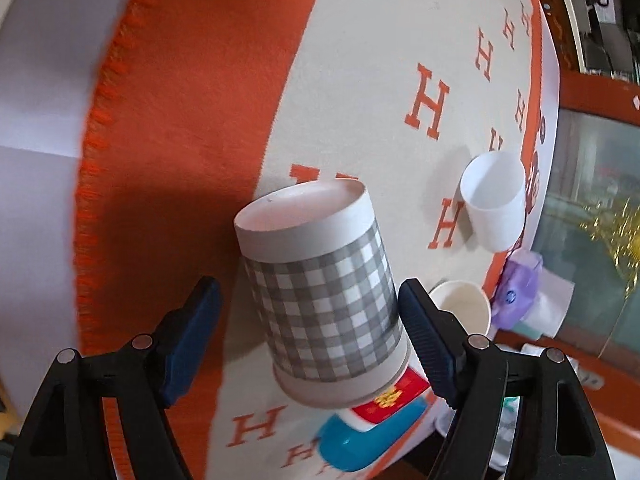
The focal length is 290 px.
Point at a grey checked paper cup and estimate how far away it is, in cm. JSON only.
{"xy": [311, 245], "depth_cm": 9.5}
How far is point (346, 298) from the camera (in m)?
0.099
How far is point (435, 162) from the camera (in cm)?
20.4
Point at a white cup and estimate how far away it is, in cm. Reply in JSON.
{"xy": [492, 186], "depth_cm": 21.2}
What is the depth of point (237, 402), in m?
0.158
